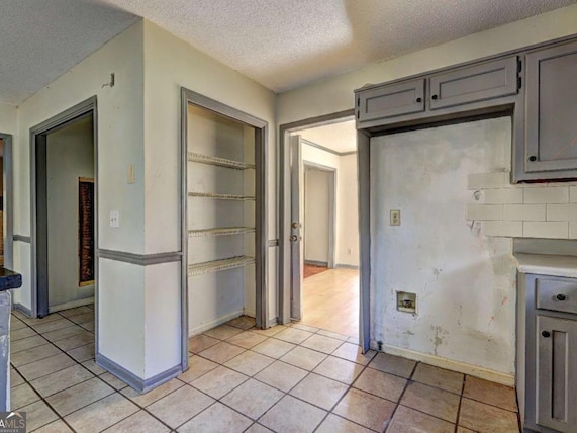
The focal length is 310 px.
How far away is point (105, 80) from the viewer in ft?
7.50

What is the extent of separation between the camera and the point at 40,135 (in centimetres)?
327

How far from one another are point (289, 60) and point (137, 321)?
232cm

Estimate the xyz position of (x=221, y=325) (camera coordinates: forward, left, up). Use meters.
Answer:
(3.21, 0.70, -1.14)

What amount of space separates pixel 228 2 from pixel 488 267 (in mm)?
2460

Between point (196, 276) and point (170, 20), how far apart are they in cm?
212

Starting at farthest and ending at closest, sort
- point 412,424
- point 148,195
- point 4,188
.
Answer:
point 4,188 > point 148,195 > point 412,424

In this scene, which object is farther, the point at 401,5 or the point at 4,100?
the point at 4,100

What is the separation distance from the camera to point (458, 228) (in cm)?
230

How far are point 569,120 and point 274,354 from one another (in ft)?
8.20

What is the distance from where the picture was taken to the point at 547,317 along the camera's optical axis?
153 centimetres

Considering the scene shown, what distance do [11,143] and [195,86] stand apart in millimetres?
2823

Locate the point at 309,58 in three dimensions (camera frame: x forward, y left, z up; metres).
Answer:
(2.52, -0.17, 1.30)

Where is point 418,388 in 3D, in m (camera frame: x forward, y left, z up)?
(2.07, -0.88, -1.16)

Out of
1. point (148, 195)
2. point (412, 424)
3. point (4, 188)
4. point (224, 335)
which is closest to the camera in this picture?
point (412, 424)

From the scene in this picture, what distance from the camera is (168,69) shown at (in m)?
2.16

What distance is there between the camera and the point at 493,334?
2170mm

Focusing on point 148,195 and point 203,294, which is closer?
point 148,195

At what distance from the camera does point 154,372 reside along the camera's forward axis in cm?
207

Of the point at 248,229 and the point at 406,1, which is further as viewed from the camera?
the point at 248,229

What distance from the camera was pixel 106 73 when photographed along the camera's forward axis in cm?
228

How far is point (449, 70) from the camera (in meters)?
2.02

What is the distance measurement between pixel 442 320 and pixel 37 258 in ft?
13.4
